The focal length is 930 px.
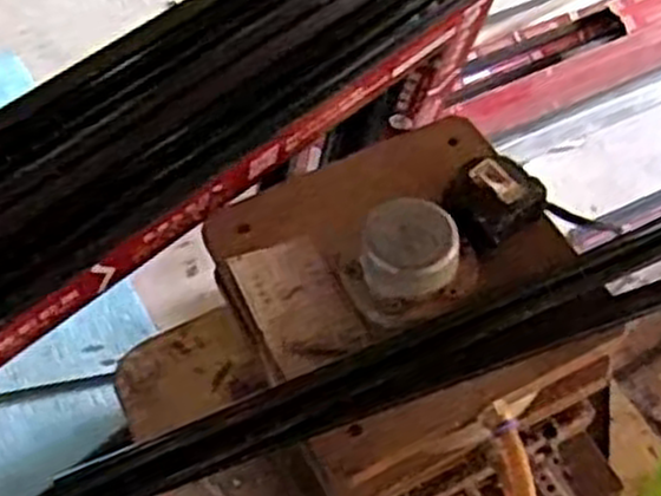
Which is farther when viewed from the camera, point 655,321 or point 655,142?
point 655,142

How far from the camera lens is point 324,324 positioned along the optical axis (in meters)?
0.594

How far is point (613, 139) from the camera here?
205.3cm

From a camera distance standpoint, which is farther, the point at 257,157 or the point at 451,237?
the point at 257,157

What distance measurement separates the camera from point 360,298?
0.603 metres

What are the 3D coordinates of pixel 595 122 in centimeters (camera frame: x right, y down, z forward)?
(59.6, -28.4, 205.8)

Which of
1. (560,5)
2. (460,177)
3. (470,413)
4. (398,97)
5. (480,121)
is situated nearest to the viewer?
(470,413)

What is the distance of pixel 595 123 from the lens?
2.059 metres

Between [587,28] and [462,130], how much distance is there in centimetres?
175.0

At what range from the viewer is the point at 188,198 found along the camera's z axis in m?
0.626

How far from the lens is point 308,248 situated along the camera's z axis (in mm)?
634

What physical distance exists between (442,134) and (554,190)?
1429mm

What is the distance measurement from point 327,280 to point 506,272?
0.393 feet

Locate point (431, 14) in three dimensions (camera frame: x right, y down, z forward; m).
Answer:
(0.081, -0.186, 0.741)

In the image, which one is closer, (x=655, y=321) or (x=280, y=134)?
(x=280, y=134)

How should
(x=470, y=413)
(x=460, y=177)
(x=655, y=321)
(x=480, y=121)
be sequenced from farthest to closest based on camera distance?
(x=480, y=121), (x=655, y=321), (x=460, y=177), (x=470, y=413)

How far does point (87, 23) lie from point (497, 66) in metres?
1.054

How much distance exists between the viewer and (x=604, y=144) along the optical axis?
2.049m

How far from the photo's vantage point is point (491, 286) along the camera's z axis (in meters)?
0.609

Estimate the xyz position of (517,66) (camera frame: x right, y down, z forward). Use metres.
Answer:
(0.458, -0.444, 2.252)

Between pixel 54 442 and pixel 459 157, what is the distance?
1.399m

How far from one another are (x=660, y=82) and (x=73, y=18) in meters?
1.521

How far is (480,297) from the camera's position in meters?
0.607
